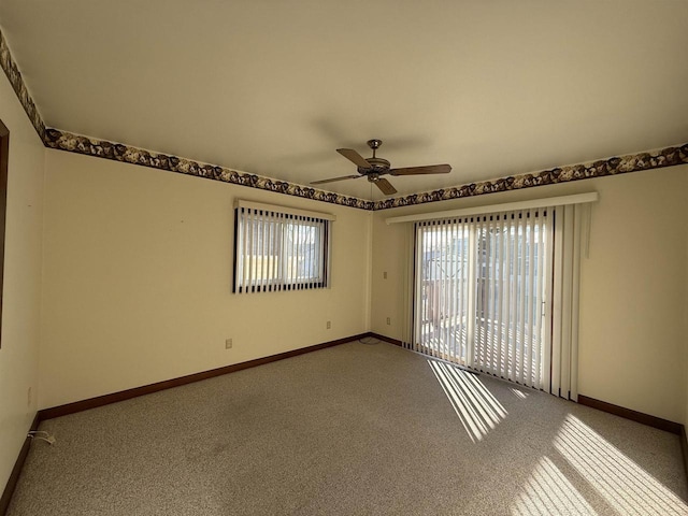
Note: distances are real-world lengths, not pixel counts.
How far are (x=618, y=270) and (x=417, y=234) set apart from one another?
2205mm

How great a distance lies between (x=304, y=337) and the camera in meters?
4.21

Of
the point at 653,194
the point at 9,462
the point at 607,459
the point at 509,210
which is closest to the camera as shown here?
the point at 9,462

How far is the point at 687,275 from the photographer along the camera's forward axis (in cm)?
241

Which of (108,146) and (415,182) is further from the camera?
(415,182)

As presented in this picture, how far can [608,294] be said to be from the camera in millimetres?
2773

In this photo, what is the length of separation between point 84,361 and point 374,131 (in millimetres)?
3121

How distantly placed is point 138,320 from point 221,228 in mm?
1218

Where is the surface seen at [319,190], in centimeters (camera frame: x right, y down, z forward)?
(-34, -96, 429)

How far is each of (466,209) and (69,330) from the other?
4.16 meters

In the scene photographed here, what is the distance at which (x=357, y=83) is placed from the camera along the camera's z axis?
1710 mm

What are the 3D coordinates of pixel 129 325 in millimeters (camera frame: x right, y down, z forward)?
(-2007, 629, 2820)

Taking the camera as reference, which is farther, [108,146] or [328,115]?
[108,146]

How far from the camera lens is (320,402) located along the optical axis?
2.82m

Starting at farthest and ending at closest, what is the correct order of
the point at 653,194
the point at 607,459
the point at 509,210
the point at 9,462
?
1. the point at 509,210
2. the point at 653,194
3. the point at 607,459
4. the point at 9,462

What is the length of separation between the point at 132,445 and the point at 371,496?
67.0 inches

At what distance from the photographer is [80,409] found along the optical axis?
2.58 m

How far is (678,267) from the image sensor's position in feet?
8.04

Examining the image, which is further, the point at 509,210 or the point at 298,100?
the point at 509,210

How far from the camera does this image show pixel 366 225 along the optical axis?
4996 millimetres

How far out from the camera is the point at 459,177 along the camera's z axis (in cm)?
360

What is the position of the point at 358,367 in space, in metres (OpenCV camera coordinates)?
(0.18, 1.35, 3.74)

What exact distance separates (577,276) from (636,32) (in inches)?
88.2
